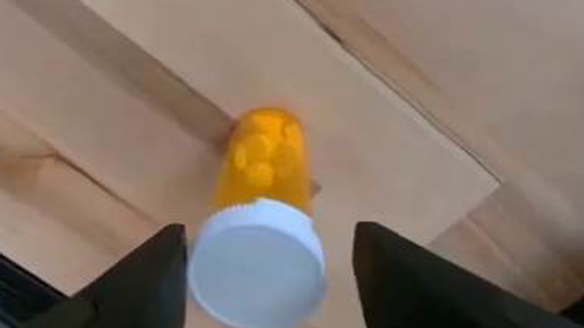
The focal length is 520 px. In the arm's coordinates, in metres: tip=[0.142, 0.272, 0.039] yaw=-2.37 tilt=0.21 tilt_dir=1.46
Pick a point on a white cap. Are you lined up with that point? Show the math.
White cap: at (257, 282)
Where the gripper would land: (280, 242)
Error right in the image ≈ -0.003 m
Error up in the image ≈ 0.003 m
Image right, in the arm's axes = (cos(yaw), sin(yaw)) = (cos(-2.37), sin(-2.37)) = (-0.717, -0.697)
Image up, in the arm's axes = (-sin(yaw), cos(yaw)) = (0.697, -0.717)
Move = error right * image right + error up * image up = -0.003 * (-0.717, -0.697) + 0.003 * (0.697, -0.717) = (0.004, 0.000) m
Target = tip + move = (0.142, 0.272) + (0.004, 0.000) = (0.146, 0.272) m
Length of the move = sqrt(0.004^2 + 0.000^2) = 0.004 m
Lined up (within 0.02 m)? 0.004 < 0.02, so yes
